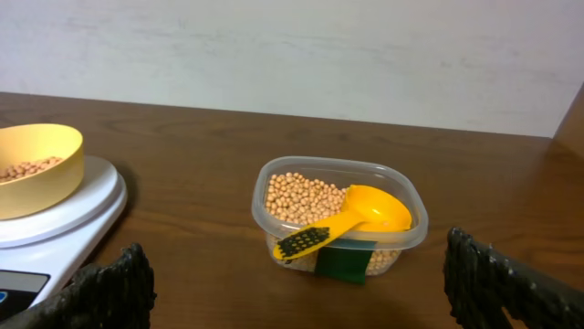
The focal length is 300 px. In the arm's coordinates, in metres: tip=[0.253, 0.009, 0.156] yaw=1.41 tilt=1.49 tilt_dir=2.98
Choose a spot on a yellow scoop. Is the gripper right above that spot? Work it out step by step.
Yellow scoop: at (371, 209)
Spot straight below the gripper: below the image
Gap right in the image ≈ 0.092 m
Gap up in the image ≈ 0.176 m
Image right, in the arm's axes = (cos(yaw), sin(yaw)) = (cos(1.41), sin(1.41)) = (0.160, 0.987)
Image up, in the arm's axes = (-sin(yaw), cos(yaw)) = (-0.987, 0.160)
Move = gap right * image right + gap up * image up = 0.092 * (0.160, 0.987) + 0.176 * (-0.987, 0.160) = (-0.159, 0.119) m
Goal = tip + move = (0.253, 0.009) + (-0.159, 0.119) = (0.094, 0.128) m
Length of the move = sqrt((-0.159)^2 + 0.119^2) = 0.199 m
Lined up (within 0.02 m)? 0.199 >= 0.02, so no
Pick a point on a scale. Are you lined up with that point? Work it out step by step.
Scale: at (49, 238)
Spot straight below the gripper: below the image
Gap right in the image ≈ -0.212 m
Gap up in the image ≈ 0.134 m
Image right, in the arm's axes = (cos(yaw), sin(yaw)) = (cos(1.41), sin(1.41)) = (0.160, 0.987)
Image up, in the arm's axes = (-sin(yaw), cos(yaw)) = (-0.987, 0.160)
Move = gap right * image right + gap up * image up = -0.212 * (0.160, 0.987) + 0.134 * (-0.987, 0.160) = (-0.166, -0.188) m
Goal = tip + move = (0.253, 0.009) + (-0.166, -0.188) = (0.087, -0.179) m
Length of the move = sqrt((-0.166)^2 + (-0.188)^2) = 0.251 m
Lined up (within 0.02 m)? 0.251 >= 0.02, so no
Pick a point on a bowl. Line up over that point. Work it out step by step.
Bowl: at (31, 142)
Spot straight below the gripper: below the image
Gap right in the image ≈ -0.279 m
Gap up in the image ≈ 0.223 m
Image right, in the arm's axes = (cos(yaw), sin(yaw)) = (cos(1.41), sin(1.41)) = (0.160, 0.987)
Image up, in the arm's axes = (-sin(yaw), cos(yaw)) = (-0.987, 0.160)
Move = gap right * image right + gap up * image up = -0.279 * (0.160, 0.987) + 0.223 * (-0.987, 0.160) = (-0.265, -0.240) m
Goal = tip + move = (0.253, 0.009) + (-0.265, -0.240) = (-0.012, -0.231) m
Length of the move = sqrt((-0.265)^2 + (-0.240)^2) = 0.358 m
Already lined up (within 0.02 m)? 0.358 >= 0.02, so no
